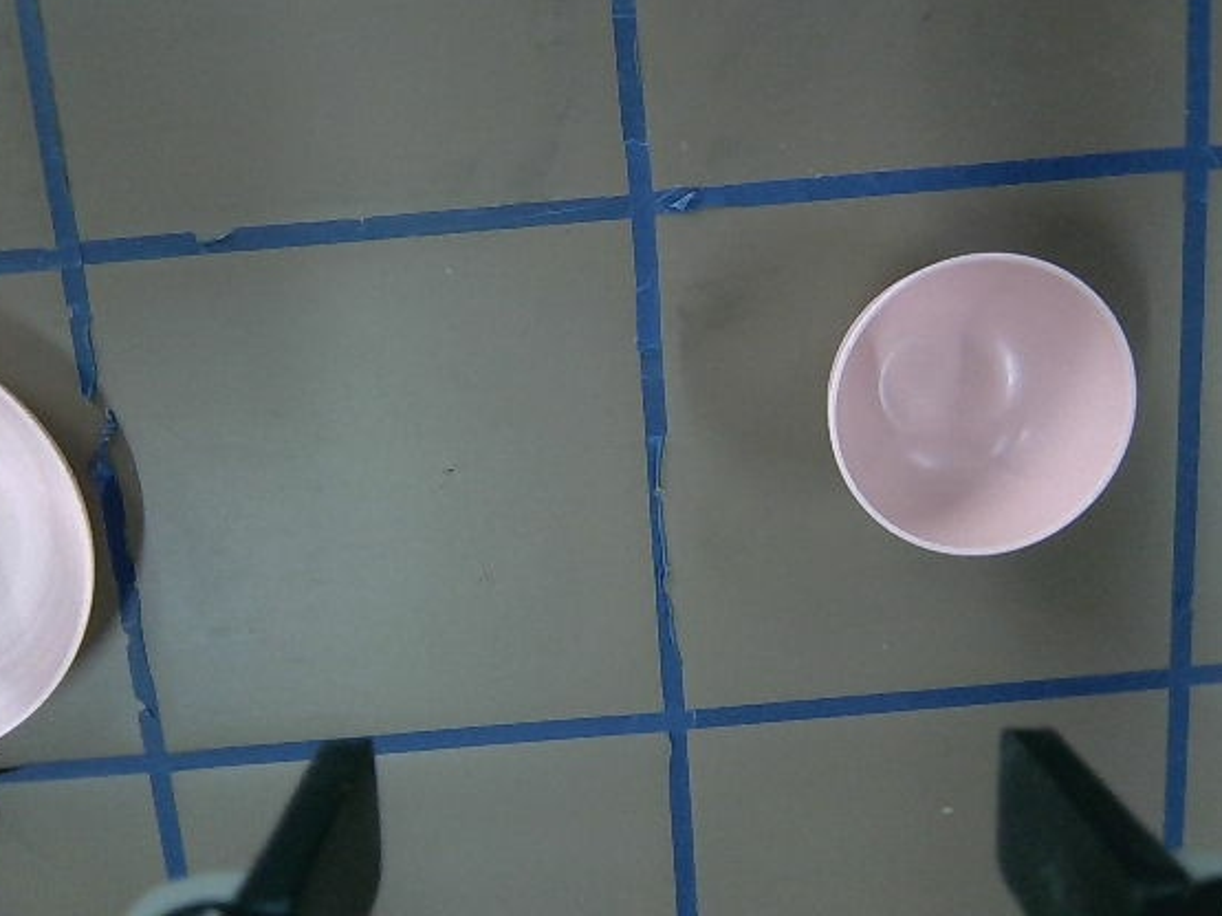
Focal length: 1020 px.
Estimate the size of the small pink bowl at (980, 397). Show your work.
Actual size ≈ 11.5 cm
Opposite edges: (828, 404), (1135, 404)
Size in pixels = 1135 − 828 = 307 px
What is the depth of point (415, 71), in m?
0.414
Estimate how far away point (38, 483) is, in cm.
43.7
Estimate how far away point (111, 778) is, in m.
0.473
